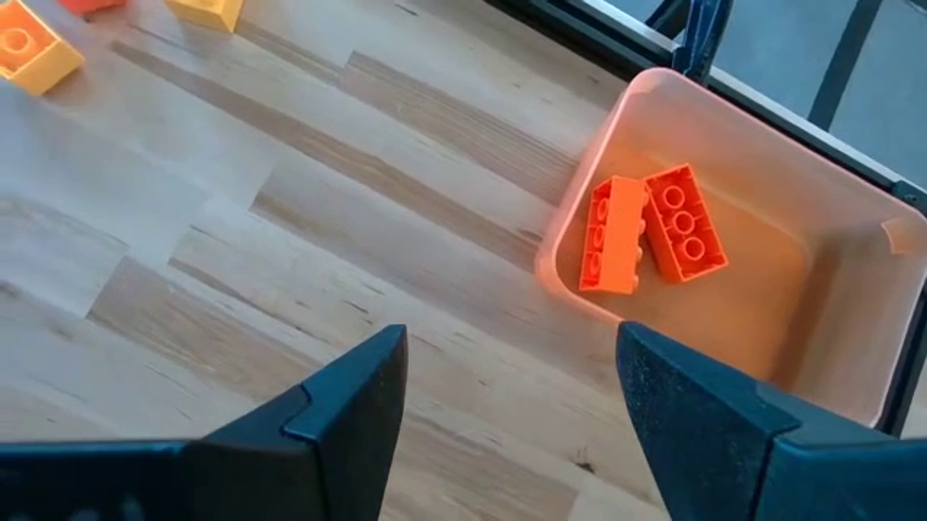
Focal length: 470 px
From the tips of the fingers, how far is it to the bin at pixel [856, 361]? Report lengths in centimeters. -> 25.5 centimeters.
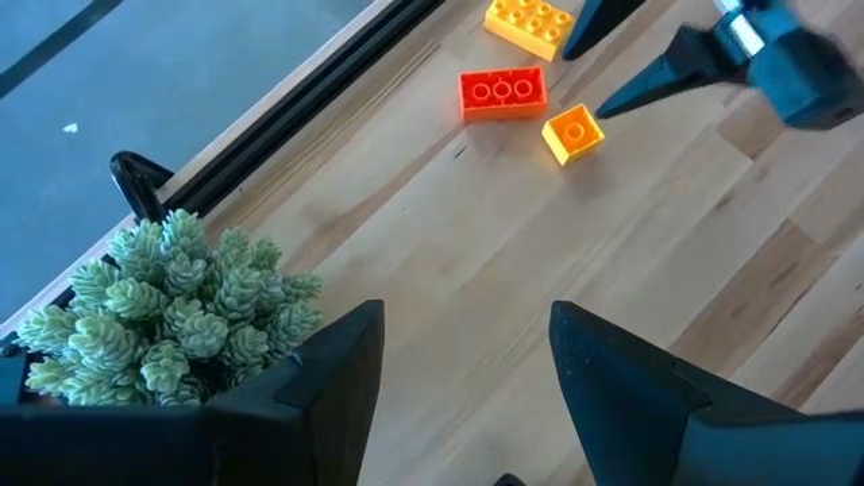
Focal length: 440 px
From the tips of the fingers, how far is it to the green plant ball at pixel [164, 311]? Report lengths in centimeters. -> 17.3 centimeters.
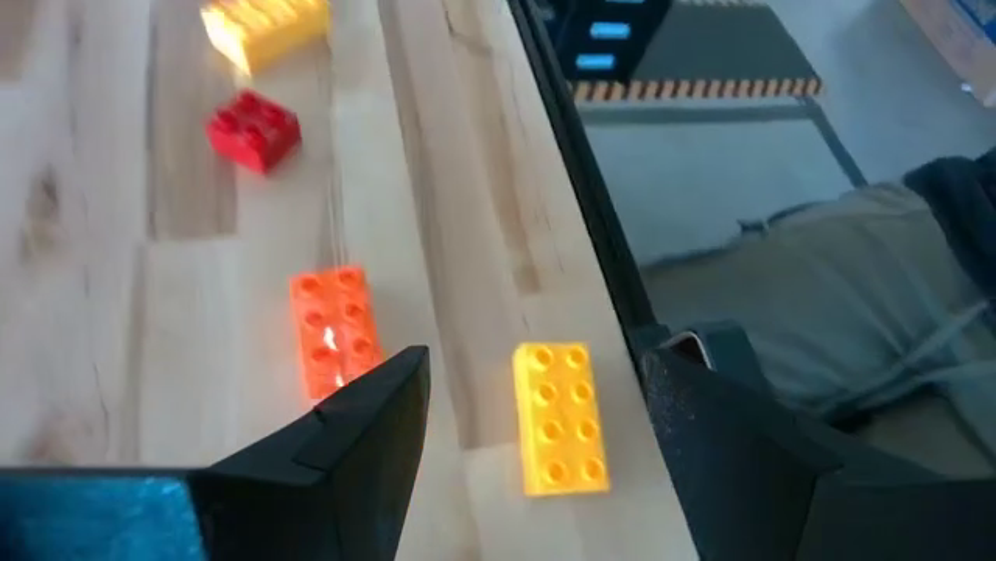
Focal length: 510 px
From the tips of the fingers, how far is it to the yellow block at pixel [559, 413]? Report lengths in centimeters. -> 11.4 centimeters.
